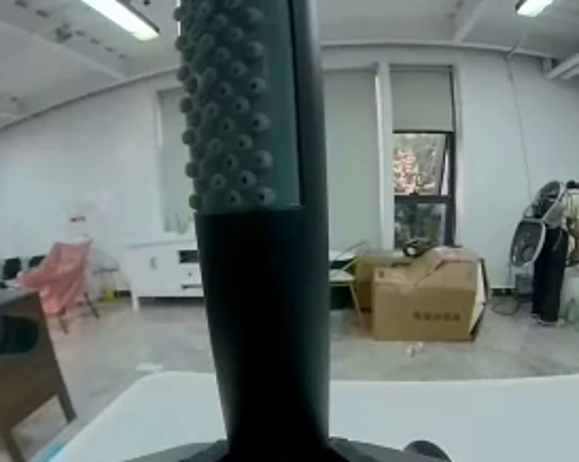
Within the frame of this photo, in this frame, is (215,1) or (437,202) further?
(437,202)

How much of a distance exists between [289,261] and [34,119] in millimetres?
5429

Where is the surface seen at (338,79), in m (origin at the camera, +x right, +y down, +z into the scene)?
(0.546, -1.719, 3.536)

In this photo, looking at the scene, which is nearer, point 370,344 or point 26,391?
point 26,391

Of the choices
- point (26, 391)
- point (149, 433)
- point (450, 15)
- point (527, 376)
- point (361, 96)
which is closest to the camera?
point (149, 433)

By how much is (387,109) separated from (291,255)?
12.209ft

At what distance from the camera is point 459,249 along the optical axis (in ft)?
7.79

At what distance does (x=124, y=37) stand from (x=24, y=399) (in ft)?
10.79

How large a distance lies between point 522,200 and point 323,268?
3924 mm

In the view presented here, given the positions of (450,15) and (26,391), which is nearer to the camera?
(26,391)

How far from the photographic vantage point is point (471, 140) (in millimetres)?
3172

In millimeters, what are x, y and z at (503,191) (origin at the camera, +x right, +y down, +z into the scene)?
(2277, -482, 3124)

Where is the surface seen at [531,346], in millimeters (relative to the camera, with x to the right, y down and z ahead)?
(1824, 797, 1974)

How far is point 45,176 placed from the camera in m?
3.83

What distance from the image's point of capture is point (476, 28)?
2790 mm

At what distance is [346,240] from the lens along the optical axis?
365.6cm

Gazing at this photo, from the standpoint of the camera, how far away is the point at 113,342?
2520 mm

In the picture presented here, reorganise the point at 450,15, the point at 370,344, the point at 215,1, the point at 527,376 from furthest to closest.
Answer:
1. the point at 450,15
2. the point at 370,344
3. the point at 527,376
4. the point at 215,1

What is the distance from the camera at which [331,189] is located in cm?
364.2

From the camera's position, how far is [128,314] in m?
3.21

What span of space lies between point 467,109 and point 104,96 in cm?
421.0

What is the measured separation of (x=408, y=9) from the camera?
2.76 metres

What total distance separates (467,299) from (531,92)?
2.61m
